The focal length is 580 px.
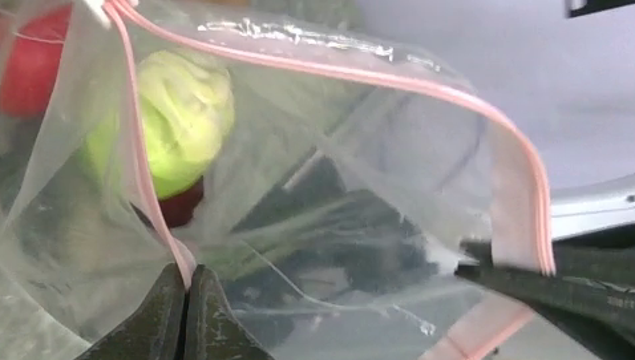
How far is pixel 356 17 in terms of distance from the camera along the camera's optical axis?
2.366 ft

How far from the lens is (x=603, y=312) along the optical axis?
16.5 centimetres

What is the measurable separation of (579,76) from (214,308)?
2.125 ft

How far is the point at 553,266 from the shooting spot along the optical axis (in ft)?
0.558

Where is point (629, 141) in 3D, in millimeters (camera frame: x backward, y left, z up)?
(-681, -329, 40)

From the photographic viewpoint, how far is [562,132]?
713 millimetres

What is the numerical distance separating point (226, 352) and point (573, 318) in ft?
0.438

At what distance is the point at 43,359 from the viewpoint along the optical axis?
0.369m

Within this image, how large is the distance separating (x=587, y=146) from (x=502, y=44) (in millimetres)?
151

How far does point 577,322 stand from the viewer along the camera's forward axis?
0.187m

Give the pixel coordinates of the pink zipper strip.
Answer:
[347, 73]

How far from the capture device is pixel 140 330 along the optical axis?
0.092 metres

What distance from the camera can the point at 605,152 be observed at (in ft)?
2.300

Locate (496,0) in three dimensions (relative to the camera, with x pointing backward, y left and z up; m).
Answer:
(-0.667, -0.187, 0.192)
